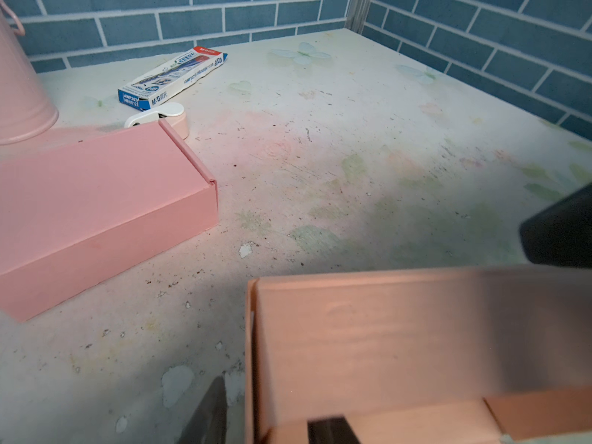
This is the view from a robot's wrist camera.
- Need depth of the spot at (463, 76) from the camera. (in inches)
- 23.6 inches
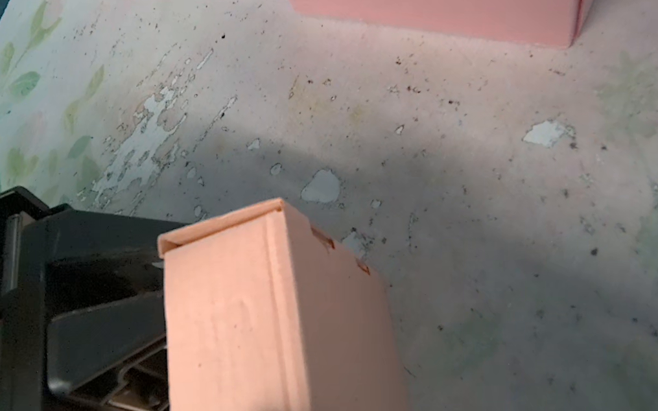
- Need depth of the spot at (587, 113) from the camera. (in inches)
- 7.3 inches
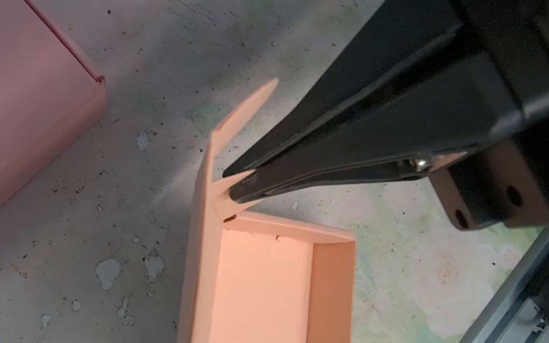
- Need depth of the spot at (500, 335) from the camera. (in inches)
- 14.2 inches
